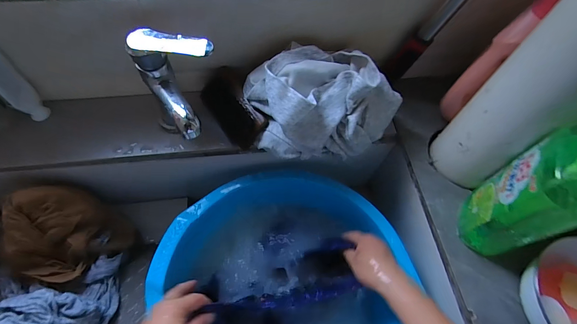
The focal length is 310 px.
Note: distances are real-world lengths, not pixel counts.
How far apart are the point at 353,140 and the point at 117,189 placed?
0.46m

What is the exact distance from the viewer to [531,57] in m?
0.32

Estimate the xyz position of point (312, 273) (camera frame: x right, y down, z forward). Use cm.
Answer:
(4.0, 18.8, 51.4)

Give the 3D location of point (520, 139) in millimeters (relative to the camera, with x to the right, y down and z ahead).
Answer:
(288, -28, 380)

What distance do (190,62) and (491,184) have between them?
461 mm

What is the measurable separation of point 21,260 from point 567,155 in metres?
0.72

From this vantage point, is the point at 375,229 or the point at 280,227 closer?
the point at 375,229

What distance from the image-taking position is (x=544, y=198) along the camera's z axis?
304mm

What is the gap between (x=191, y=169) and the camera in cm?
69.8

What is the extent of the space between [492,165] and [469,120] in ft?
0.23

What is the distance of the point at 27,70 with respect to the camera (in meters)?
0.44

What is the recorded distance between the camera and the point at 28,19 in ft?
1.35

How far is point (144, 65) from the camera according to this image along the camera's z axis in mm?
383

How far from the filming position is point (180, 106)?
372mm

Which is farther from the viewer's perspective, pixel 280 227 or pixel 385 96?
pixel 280 227

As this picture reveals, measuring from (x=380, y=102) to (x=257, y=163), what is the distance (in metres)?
0.36

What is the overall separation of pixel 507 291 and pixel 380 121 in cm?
28.5

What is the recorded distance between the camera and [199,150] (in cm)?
49.4

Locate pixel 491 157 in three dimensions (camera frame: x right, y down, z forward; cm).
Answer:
(27.6, -0.6, 41.6)

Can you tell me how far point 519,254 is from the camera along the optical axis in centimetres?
40.4

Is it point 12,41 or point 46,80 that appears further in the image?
point 46,80
